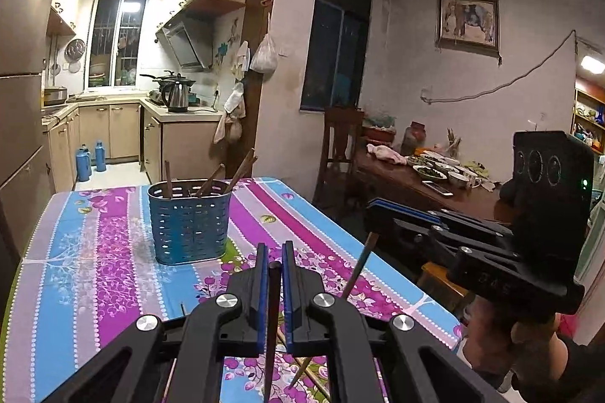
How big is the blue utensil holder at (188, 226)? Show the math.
True size ≈ 15.6 cm
Edges: (187, 180), (197, 261)
Size in the image = sqrt((197 - 187)^2 + (261 - 180)^2) = 82 px
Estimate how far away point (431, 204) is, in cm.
93.9
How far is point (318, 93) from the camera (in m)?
2.035
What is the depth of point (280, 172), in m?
1.988
